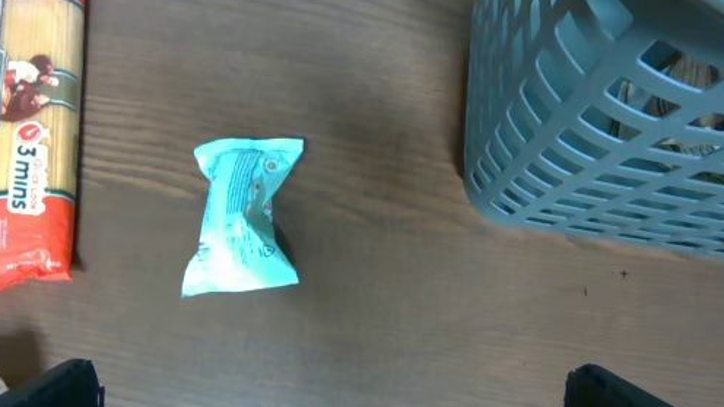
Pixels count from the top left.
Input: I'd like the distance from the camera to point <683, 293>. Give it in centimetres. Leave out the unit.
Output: 39.7
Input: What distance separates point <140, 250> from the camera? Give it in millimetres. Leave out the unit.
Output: 351
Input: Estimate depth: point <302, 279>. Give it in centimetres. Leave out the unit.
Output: 36.0
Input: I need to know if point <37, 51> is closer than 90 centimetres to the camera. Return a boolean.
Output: true
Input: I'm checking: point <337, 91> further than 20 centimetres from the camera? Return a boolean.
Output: true
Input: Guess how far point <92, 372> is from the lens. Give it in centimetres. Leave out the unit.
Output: 8.9
